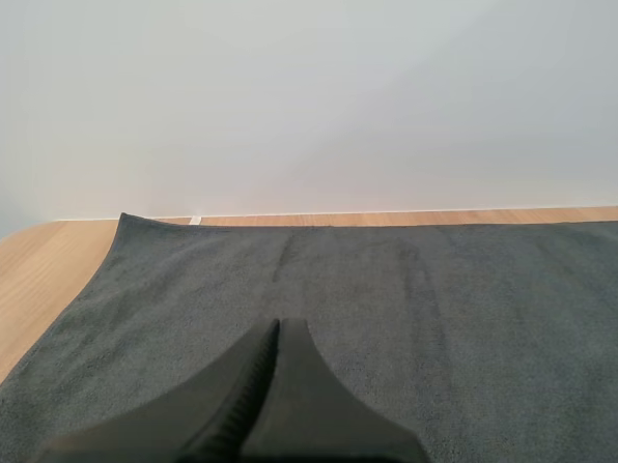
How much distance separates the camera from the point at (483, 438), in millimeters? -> 231 millimeters
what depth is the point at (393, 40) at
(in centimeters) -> 39.1 centimeters
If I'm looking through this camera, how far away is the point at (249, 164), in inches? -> 18.3 inches
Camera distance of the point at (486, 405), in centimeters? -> 25.0 centimeters
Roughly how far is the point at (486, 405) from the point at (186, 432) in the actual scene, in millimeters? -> 248 millimeters
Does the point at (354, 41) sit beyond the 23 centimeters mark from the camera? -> yes
